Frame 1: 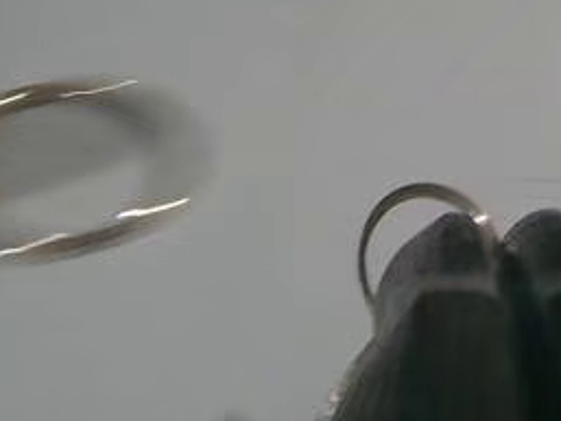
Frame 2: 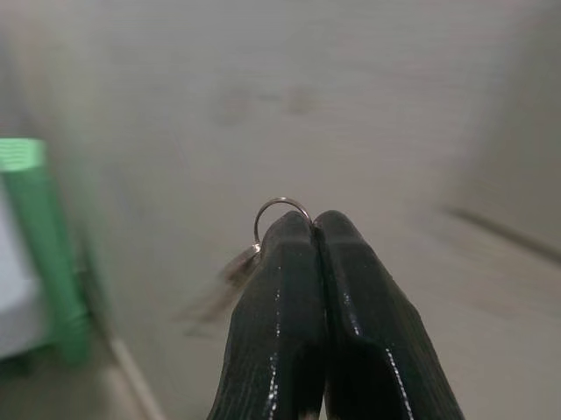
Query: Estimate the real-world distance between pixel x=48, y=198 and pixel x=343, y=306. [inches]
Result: 40.1 inches.
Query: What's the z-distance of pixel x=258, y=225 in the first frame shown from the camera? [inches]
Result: 6.0 inches.
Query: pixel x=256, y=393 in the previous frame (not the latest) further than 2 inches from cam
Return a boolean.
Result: True
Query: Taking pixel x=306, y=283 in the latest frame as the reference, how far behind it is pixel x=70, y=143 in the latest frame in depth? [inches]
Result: 32.2 inches.
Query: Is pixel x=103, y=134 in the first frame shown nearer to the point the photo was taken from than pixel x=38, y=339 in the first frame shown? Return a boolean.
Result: False
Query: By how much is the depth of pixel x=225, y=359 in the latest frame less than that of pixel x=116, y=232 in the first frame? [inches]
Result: 3.5 inches.
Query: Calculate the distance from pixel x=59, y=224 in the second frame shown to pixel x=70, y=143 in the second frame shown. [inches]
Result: 8.4 inches.
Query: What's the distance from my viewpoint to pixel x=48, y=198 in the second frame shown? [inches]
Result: 34.9 inches.
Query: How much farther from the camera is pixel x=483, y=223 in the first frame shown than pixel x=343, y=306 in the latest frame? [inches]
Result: 1.8 inches.
